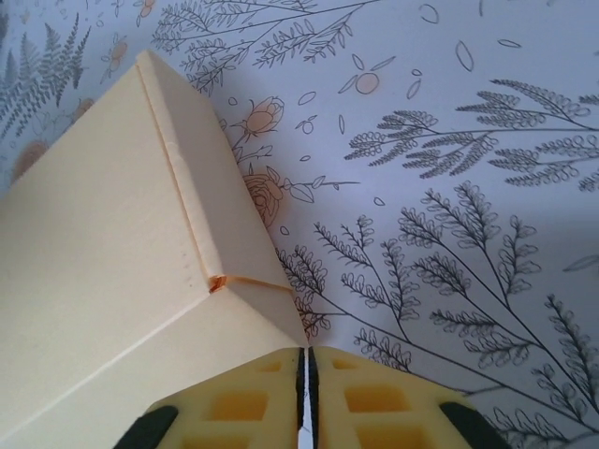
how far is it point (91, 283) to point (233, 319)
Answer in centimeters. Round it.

5 centimeters

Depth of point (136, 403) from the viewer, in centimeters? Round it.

11 centimeters

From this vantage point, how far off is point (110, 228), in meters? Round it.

0.12 meters

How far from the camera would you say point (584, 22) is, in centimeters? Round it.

11 centimeters

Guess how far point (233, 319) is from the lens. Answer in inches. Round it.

4 inches

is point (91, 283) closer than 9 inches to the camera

yes

